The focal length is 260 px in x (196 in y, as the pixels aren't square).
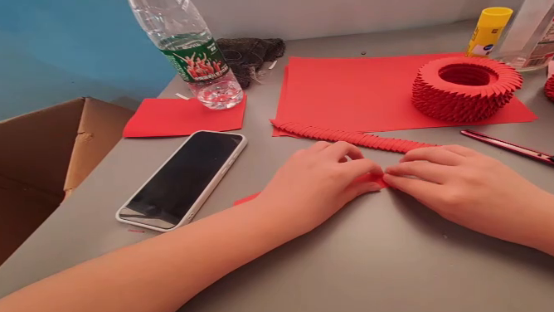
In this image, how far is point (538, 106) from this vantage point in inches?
10.69

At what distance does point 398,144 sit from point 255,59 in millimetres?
325

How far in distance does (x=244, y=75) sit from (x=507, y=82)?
35.8 cm

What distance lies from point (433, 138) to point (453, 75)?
119 millimetres

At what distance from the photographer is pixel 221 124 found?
1.201 feet

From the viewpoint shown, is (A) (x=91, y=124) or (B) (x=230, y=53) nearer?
(B) (x=230, y=53)

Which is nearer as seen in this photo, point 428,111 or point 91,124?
point 428,111

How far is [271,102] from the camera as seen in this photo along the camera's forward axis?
390 mm

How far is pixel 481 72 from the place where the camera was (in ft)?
0.884

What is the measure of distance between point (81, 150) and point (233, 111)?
282 mm

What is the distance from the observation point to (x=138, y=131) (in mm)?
374

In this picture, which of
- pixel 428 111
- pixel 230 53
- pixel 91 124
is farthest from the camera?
pixel 91 124

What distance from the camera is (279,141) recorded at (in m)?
0.323

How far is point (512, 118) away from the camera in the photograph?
0.852 feet

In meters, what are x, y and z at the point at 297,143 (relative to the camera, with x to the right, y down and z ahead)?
(0.025, -0.020, 0.314)

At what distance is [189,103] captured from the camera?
0.414m

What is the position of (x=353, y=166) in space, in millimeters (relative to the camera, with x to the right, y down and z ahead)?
(63, 11, 208)

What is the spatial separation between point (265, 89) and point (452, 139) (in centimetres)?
28.7

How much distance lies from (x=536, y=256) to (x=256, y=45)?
0.517 meters

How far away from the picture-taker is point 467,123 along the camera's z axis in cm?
27.4

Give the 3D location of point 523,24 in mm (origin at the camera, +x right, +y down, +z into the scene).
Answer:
(340, -241, 298)

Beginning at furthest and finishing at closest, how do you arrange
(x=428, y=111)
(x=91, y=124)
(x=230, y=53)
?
(x=91, y=124) → (x=230, y=53) → (x=428, y=111)

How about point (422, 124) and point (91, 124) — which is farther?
point (91, 124)
